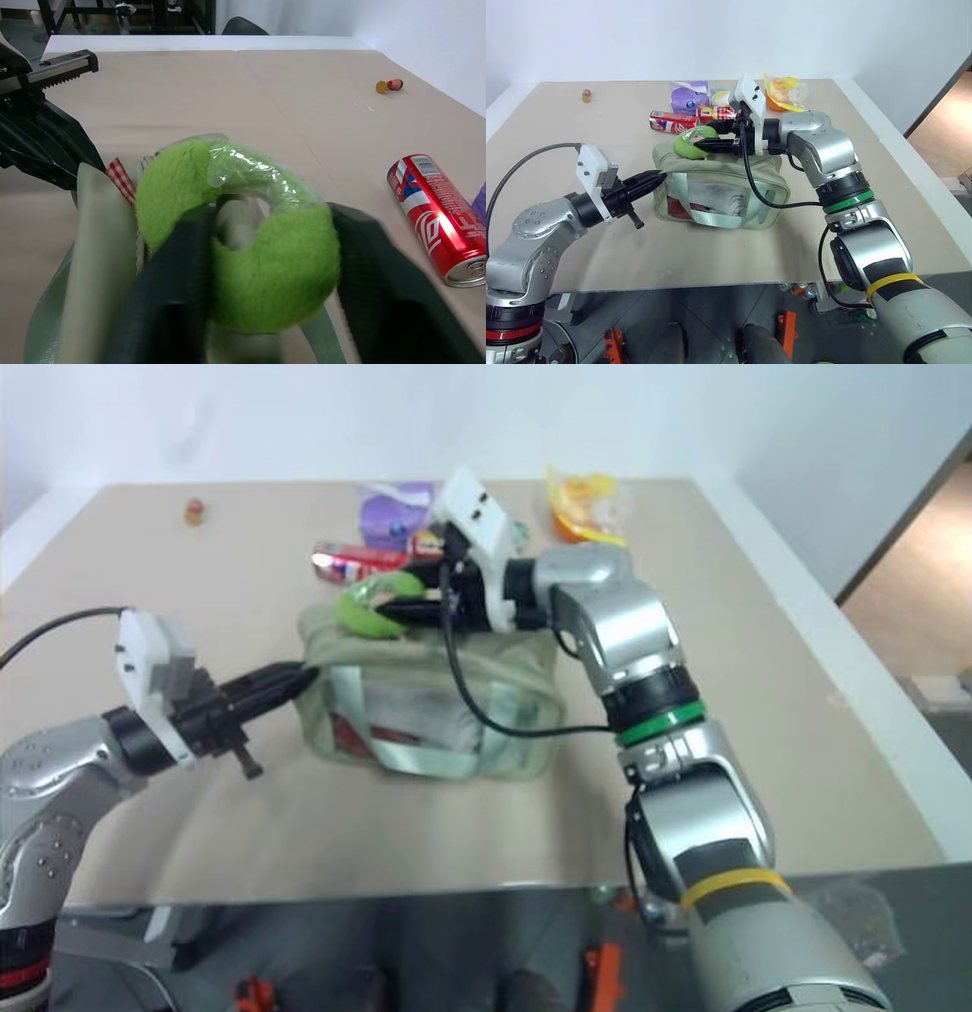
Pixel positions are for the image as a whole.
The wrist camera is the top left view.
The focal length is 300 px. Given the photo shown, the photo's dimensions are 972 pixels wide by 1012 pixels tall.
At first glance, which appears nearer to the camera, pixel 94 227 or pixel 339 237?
pixel 339 237

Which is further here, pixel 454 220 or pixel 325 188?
pixel 325 188

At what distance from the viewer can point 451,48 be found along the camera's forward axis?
0.568 meters

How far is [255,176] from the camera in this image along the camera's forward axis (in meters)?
0.099

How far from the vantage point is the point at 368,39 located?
0.773 meters

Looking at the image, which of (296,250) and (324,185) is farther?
(324,185)

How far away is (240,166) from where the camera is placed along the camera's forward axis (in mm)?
101

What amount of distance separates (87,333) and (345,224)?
0.252 feet

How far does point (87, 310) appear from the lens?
0.290 ft

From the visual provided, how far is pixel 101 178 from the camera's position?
12.9 cm

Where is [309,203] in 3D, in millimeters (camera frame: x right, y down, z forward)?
(20, 6, 87)

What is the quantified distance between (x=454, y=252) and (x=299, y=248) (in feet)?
0.836

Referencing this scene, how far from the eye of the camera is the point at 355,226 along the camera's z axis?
7.6 centimetres

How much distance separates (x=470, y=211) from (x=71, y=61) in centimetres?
35.5

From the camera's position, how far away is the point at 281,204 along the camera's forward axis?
0.294 ft

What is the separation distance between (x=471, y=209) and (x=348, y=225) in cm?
28.0

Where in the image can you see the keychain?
(251, 244)

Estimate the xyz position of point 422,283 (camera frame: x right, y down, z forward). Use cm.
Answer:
(4.0, 2.2, 6.5)
